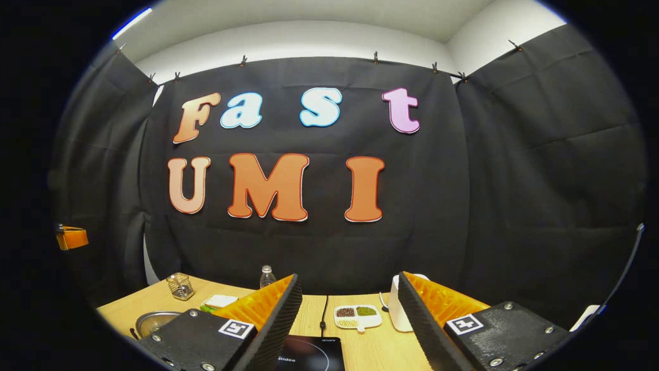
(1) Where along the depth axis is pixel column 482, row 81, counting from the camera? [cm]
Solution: 65.7 centimetres
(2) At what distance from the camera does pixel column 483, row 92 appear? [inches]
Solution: 26.2 inches
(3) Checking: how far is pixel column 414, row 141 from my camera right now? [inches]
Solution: 31.1 inches
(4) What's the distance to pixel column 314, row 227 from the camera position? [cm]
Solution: 77.6 centimetres
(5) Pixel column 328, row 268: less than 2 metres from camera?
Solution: yes
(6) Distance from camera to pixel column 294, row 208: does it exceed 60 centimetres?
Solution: yes
